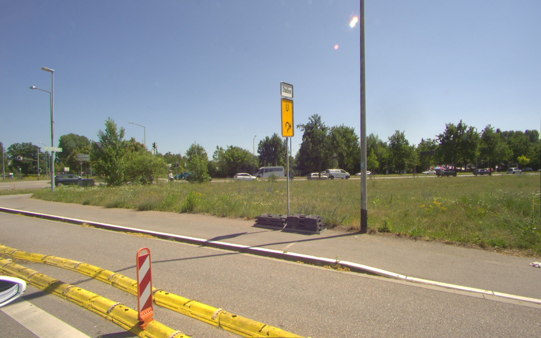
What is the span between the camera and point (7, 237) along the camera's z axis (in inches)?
260

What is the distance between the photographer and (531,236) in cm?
543

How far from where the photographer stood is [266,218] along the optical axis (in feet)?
23.7

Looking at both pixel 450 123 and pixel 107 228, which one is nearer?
pixel 107 228

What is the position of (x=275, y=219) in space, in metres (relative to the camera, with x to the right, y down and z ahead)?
(0.11, 1.11, 7.05)

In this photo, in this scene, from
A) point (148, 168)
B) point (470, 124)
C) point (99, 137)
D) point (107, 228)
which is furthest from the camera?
point (470, 124)

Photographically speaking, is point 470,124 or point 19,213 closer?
point 19,213

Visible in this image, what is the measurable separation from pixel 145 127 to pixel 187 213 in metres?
46.8

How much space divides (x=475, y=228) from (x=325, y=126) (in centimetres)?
4177

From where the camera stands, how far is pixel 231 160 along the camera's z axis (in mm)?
67839

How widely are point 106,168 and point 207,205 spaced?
17.7 meters

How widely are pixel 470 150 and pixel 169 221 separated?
209ft

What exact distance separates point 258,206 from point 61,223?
250 inches

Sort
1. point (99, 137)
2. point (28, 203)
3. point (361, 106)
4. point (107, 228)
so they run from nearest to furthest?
point (361, 106) → point (107, 228) → point (28, 203) → point (99, 137)

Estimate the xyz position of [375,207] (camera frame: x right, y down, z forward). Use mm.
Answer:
(3865, 1176, 10258)

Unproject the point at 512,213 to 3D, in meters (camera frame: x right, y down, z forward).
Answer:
(6.20, 0.96, 7.08)

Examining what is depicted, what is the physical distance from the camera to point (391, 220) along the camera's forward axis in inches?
288

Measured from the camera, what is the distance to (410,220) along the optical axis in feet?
23.8

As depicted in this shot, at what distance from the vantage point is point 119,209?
10.9 meters

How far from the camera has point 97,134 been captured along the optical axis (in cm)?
2356

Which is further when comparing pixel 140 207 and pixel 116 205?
pixel 116 205

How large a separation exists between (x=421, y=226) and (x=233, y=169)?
6819 cm

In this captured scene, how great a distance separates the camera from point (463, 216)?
23.0 feet
